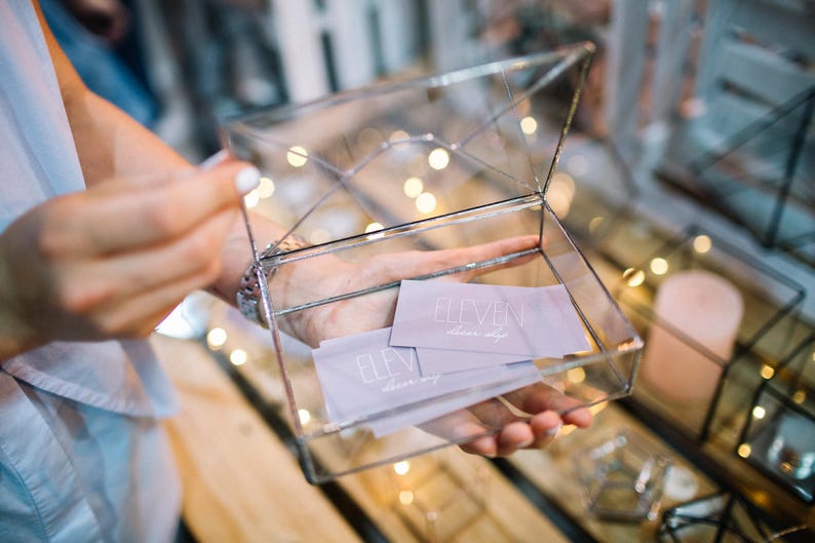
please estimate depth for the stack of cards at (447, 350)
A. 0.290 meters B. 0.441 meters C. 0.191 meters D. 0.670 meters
B. 0.441 meters
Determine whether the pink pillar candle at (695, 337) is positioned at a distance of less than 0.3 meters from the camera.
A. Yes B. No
B. No
